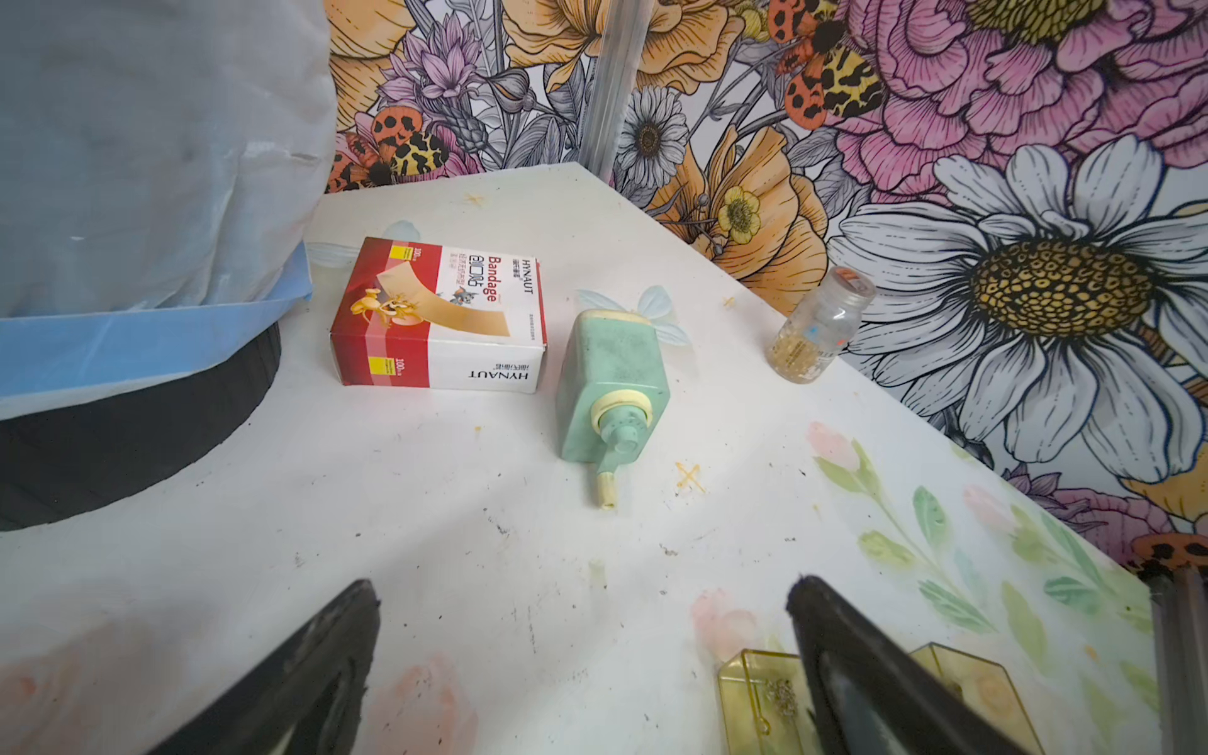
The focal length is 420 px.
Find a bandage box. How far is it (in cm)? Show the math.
Location: (438, 321)
Edge pixels: (337, 310), (543, 319)
Size in pixels = √((543 - 337)² + (319 - 310)²) = 206 px
True size ≈ 13.2 cm
Depth = focal length × true size / size in pixels = 420 × 13.2 / 206 = 26.9 cm
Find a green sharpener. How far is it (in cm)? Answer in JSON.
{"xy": [614, 391], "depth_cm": 23.6}
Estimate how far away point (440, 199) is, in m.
0.469
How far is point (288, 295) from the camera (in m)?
0.242
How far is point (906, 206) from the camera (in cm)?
40.9
